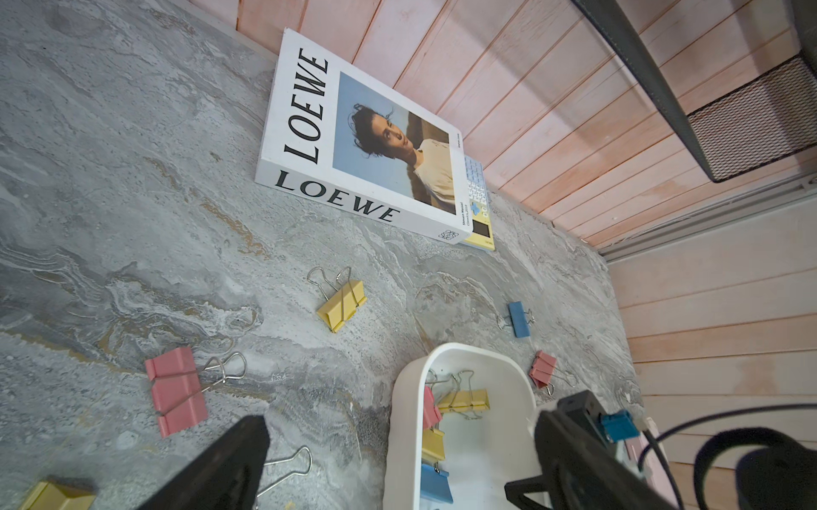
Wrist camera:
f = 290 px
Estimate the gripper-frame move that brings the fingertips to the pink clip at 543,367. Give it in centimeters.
In the end effector's own frame, reaching the pink clip at 543,367 takes a move of 21.1 cm right, 23.7 cm down and 25.0 cm forward.
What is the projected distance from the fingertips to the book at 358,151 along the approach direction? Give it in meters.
Looks like 0.274 m.
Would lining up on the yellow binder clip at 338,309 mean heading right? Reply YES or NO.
NO.
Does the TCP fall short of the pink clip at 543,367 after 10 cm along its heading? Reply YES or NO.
YES.
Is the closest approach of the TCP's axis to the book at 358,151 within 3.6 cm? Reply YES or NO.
NO.
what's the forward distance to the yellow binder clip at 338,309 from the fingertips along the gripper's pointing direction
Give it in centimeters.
That'd be 16.4 cm.
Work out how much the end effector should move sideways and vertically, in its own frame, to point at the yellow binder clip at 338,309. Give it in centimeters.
The gripper should go 6.0 cm left and 7.5 cm down.
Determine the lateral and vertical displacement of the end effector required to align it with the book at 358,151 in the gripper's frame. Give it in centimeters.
The in-plane displacement from the gripper axis to the book at 358,151 amounts to 4.7 cm left and 4.6 cm up.
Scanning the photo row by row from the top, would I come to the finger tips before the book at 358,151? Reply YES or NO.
NO.
